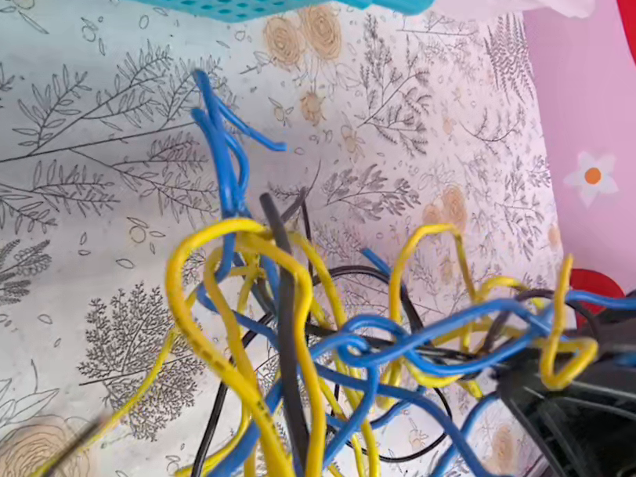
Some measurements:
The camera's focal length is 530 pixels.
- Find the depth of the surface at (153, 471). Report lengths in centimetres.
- 22.2 centimetres or so.
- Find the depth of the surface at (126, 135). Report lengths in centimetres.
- 24.0 centimetres or so.
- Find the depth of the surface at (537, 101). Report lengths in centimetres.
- 69.1 centimetres or so.
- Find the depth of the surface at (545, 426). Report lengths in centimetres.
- 16.2 centimetres or so.
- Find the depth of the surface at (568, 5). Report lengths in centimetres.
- 40.0 centimetres or so.
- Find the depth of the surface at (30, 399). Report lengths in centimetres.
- 19.3 centimetres or so.
